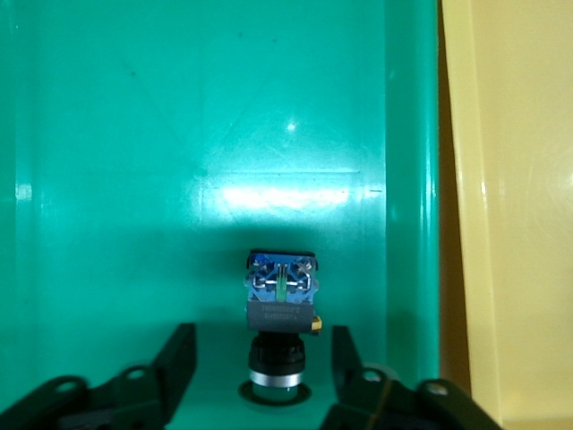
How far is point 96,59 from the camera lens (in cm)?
19.7

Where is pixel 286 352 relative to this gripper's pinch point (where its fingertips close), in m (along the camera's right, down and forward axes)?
(0.009, 0.007, 0.006)

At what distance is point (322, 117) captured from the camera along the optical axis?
0.656 feet

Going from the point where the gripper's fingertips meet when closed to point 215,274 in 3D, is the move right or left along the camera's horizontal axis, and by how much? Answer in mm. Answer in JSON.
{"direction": "left", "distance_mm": 31}

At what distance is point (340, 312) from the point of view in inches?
7.87

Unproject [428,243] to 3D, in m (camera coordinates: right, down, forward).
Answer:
(0.073, 0.014, 0.179)

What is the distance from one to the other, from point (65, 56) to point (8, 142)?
2.29 inches

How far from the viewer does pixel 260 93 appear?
19.9cm

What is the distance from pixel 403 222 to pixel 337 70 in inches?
3.74

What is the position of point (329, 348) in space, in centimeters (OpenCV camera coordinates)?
(2.4, 7.6, 20.0)

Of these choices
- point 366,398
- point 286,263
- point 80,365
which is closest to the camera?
point 366,398

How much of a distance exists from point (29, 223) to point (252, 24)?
0.172m

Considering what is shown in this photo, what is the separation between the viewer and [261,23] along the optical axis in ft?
0.654

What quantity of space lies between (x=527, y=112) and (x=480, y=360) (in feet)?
0.470

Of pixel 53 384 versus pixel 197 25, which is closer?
pixel 53 384

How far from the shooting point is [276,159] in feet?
0.654

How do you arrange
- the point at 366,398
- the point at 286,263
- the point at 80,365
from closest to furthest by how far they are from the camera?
the point at 366,398 → the point at 286,263 → the point at 80,365

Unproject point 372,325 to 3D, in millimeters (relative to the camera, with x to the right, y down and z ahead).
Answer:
(48, 63, 200)

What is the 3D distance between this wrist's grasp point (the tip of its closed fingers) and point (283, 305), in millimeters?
19

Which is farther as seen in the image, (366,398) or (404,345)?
(404,345)

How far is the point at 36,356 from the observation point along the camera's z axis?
7.70 inches

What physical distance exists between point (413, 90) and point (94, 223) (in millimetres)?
193

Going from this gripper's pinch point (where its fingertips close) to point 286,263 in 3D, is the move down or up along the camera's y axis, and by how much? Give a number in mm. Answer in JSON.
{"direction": "up", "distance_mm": 36}

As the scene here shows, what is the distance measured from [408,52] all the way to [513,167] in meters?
0.090

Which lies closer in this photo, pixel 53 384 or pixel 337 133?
pixel 53 384

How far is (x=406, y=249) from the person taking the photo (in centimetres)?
18.9

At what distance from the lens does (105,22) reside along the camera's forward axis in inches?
7.76
